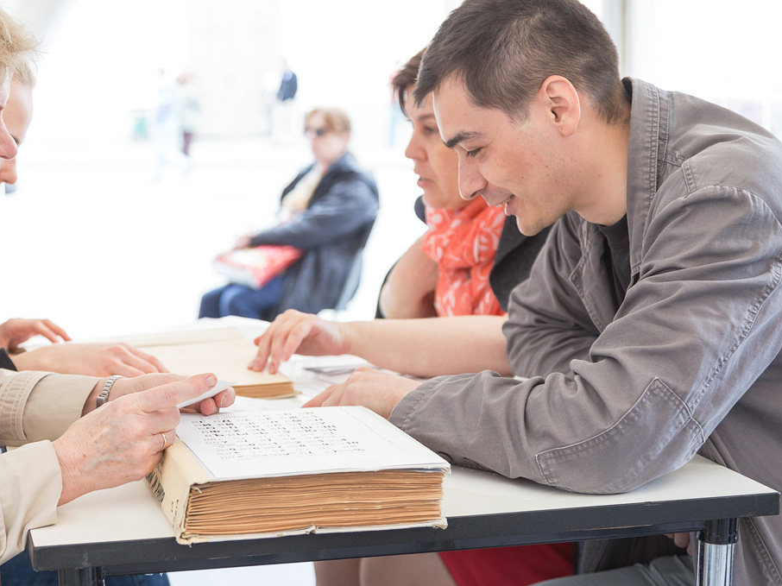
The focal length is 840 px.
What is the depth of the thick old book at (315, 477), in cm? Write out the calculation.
Edge pixels: (147, 481), (444, 460)
Real size ≈ 33.7 cm
Apparent size = √((444 - 147)² + (481 - 460)²) = 298 px
Depth = focal length · real size / apparent size = 840 · 33.7 / 298 = 95.0 cm
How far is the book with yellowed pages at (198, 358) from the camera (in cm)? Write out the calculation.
Edge pixels: (129, 338), (294, 395)
Real size ≈ 37.5 cm
Apparent size = √((294 - 129)² + (395 - 338)²) = 175 px
Depth = focal length · real size / apparent size = 840 · 37.5 / 175 = 180.0 cm
